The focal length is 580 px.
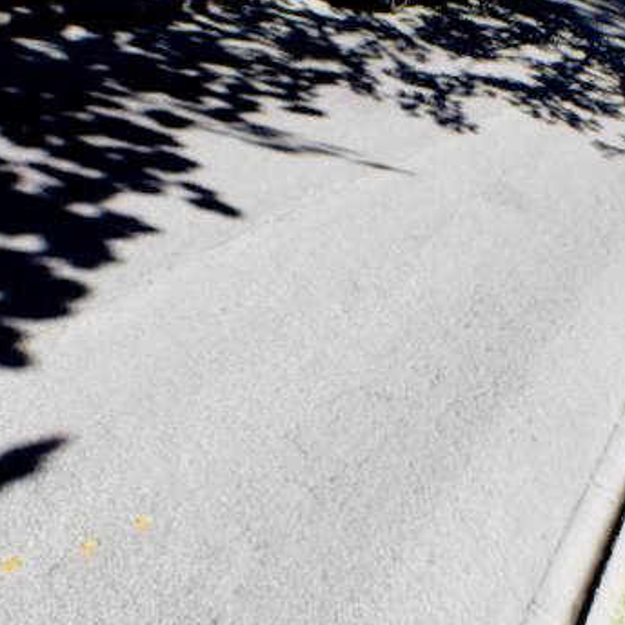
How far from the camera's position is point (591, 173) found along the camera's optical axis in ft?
29.6

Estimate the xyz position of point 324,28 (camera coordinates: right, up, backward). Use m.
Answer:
(0.31, 4.97, -10.59)

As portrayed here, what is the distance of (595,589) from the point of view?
3.90 meters

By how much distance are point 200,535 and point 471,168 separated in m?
6.33

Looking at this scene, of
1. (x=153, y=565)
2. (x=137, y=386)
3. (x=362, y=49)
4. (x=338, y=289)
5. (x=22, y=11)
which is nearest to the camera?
(x=153, y=565)

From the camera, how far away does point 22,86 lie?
7.13 m

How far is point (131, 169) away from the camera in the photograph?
6.45 m

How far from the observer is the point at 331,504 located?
13.6ft

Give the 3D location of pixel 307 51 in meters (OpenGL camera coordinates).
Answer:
(0.02, 4.15, -9.68)

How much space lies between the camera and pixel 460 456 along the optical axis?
461 cm

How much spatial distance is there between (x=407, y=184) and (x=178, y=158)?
2.73 m

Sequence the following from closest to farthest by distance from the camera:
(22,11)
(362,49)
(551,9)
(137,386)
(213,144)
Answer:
(137,386), (213,144), (22,11), (362,49), (551,9)

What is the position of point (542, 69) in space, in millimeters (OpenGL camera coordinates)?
(4990, 5219, -12079)

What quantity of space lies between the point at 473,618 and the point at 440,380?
81.2 inches

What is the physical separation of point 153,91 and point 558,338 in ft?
18.6

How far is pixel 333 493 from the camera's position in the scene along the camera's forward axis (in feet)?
13.8

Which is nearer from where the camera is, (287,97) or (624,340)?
(624,340)

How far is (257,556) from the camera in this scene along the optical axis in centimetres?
380

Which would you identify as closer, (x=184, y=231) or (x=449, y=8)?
(x=184, y=231)

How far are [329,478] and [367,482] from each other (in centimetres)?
29

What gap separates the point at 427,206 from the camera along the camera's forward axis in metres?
7.21

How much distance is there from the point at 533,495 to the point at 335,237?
335cm

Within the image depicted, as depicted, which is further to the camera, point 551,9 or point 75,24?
point 551,9
